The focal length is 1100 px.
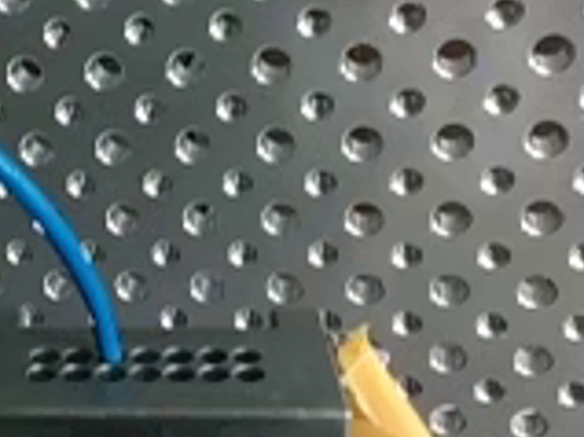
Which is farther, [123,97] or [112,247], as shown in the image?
[112,247]

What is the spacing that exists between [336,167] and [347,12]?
3.8cm

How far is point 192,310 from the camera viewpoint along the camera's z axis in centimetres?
29.1

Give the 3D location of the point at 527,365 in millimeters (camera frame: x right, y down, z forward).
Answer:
(59, 37, 294)

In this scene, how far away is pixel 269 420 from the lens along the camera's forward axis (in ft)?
0.366

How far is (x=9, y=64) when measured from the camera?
262 millimetres

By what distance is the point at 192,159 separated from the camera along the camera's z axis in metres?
0.272

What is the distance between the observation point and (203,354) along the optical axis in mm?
122

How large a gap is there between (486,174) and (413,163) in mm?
17

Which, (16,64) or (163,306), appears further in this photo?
(163,306)

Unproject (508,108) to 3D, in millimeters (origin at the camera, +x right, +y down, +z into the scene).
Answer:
(48, -25, 260)

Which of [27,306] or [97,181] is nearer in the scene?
[97,181]

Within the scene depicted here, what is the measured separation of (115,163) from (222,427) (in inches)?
6.66

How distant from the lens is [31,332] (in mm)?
123

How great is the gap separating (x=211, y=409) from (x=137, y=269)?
0.585 ft

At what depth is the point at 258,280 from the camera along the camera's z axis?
28.5cm

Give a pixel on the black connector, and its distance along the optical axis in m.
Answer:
(148, 380), 0.117 m

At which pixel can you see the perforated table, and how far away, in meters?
[534, 112], 0.259 meters

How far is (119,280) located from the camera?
0.949 ft
